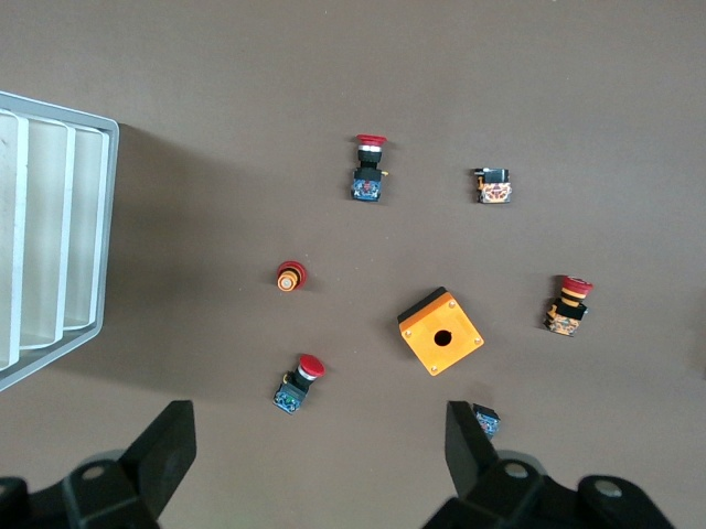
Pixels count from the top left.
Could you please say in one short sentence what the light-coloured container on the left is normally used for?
It is normally used for holding or storing items.
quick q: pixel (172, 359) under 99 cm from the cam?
Yes.
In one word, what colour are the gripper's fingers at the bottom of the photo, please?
Black
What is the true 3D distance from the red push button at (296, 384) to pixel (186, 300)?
18.8 cm.
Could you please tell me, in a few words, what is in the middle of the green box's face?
The box is orange-yellow, with a black hole.
